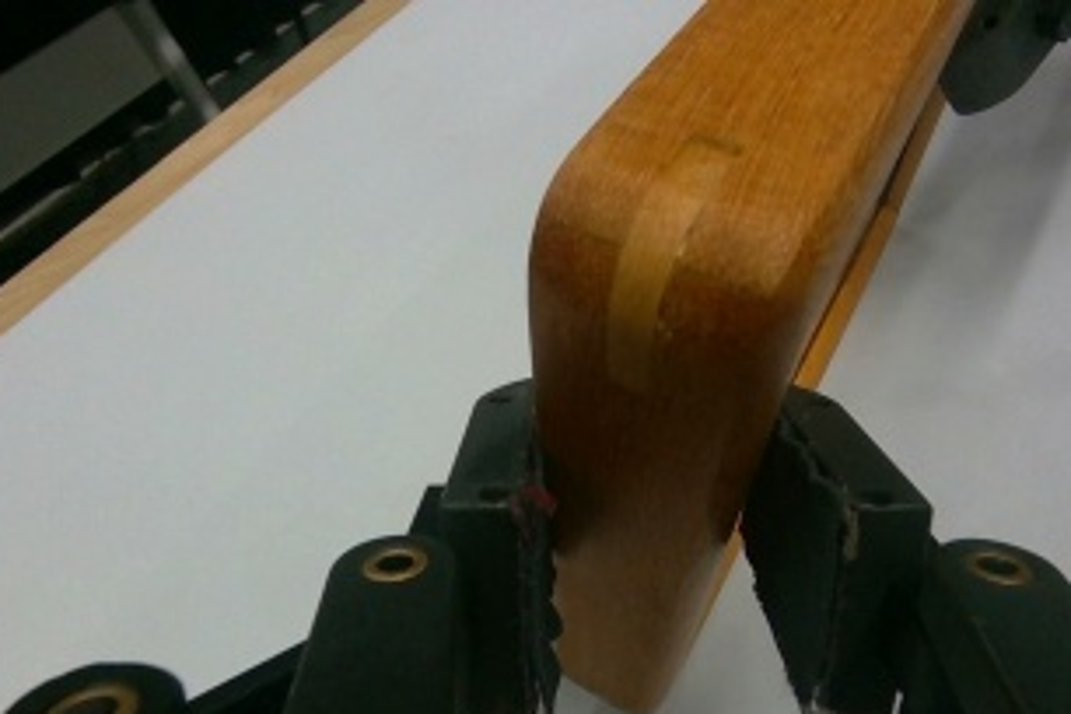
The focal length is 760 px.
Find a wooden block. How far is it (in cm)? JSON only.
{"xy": [719, 190], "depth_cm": 6.8}
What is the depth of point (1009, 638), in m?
0.06
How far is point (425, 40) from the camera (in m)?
0.41
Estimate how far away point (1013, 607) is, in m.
0.07
